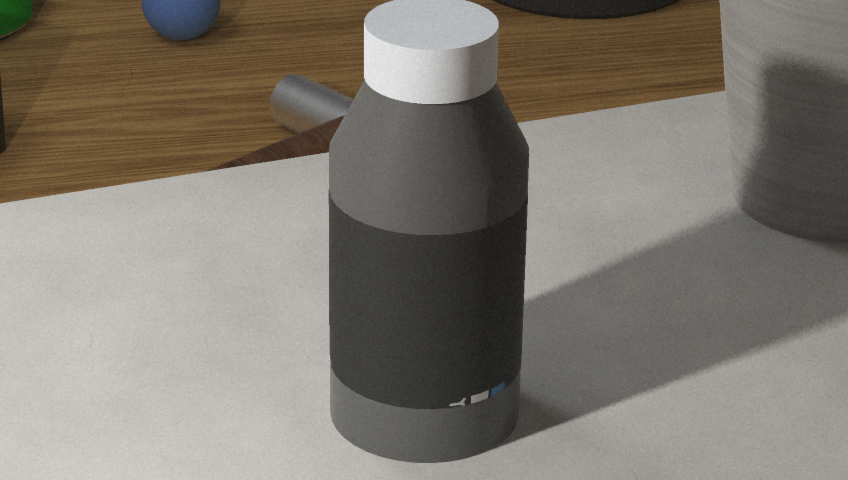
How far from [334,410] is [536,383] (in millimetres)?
54

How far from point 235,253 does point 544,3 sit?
72.4 cm

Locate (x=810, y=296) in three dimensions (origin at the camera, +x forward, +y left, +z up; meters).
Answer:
(0.644, -0.102, -0.015)

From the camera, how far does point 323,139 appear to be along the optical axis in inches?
46.16

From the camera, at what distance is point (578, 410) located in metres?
0.59

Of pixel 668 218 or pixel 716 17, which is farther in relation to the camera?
pixel 716 17

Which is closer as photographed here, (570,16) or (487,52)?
(487,52)

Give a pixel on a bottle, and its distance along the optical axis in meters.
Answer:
(427,240), 0.543 meters

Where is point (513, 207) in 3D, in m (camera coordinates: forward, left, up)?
(0.551, -0.020, 0.007)

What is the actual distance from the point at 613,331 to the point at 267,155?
21.43 inches

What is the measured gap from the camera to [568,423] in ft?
1.93

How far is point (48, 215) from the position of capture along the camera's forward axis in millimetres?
678

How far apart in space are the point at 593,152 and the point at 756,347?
0.380 ft

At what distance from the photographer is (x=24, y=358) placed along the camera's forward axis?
0.61 meters

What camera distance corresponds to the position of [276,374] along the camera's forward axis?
606 mm

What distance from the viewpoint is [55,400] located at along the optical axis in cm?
59.4

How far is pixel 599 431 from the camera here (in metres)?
0.58

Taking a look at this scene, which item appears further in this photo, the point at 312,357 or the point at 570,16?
the point at 570,16
